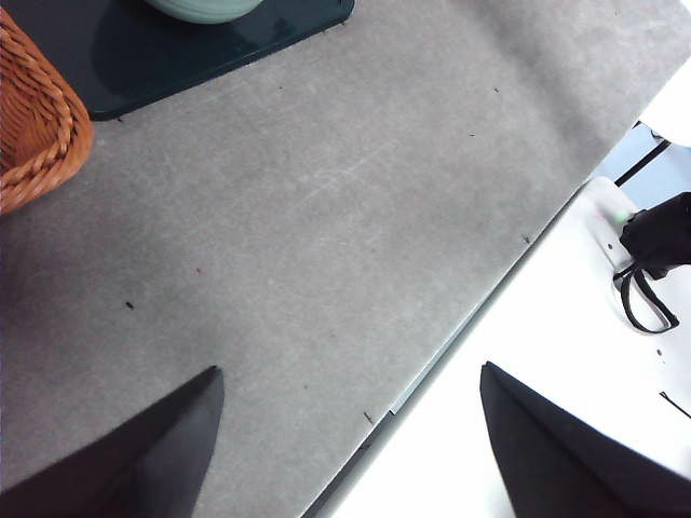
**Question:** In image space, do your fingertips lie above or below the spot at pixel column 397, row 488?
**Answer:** The fingertips appear above the spot at pixel column 397, row 488 in the 2D image.

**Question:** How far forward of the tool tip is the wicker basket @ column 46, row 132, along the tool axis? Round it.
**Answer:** 14 cm more.

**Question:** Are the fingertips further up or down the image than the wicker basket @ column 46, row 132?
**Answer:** In the image, the fingertips appear further down.

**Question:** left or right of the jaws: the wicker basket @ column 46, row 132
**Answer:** left

